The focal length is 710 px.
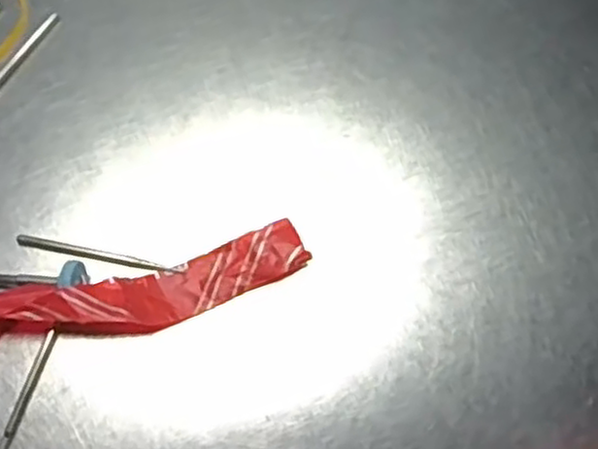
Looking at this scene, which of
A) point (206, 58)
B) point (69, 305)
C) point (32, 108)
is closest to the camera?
point (69, 305)

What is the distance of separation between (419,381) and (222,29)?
0.228 metres

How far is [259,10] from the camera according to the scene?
13.78 inches

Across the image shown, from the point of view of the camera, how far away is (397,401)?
0.573 ft

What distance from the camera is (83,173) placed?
32.9 centimetres

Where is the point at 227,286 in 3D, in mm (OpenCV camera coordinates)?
(-18, 15, 179)

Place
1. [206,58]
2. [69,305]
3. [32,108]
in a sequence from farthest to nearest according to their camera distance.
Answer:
[206,58]
[32,108]
[69,305]

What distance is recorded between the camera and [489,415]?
175mm

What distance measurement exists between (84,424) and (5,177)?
0.169m

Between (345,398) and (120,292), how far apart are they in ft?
0.196

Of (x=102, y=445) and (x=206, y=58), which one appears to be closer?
(x=102, y=445)

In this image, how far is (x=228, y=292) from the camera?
0.179 m

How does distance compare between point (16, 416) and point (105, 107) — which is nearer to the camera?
point (16, 416)

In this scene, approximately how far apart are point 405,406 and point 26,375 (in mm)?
92

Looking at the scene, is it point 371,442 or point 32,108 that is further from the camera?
point 32,108

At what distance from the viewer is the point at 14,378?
0.169 m

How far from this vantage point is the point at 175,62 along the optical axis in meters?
0.345

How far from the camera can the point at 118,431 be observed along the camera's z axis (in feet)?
0.548

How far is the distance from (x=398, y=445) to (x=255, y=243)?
0.060 meters

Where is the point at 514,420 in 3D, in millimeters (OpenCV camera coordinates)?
(52, 47, 175)

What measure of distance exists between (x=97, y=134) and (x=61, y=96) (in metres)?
0.024

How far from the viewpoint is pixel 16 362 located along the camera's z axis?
0.559ft

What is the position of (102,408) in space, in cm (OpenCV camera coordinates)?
(-4.7, 4.4, 16.8)
